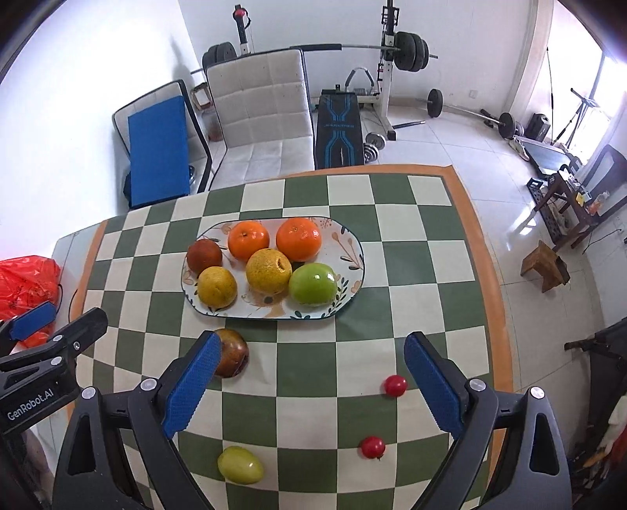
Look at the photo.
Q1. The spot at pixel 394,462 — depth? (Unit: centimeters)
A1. about 23.3cm

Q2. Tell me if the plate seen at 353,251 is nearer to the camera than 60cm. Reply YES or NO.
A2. YES

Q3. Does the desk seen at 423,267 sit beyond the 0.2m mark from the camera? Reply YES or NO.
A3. YES

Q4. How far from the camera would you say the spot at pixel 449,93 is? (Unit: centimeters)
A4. about 160.2cm

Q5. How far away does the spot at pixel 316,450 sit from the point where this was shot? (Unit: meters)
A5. about 0.253m

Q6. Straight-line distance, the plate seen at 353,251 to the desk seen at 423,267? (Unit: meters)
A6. about 0.118m

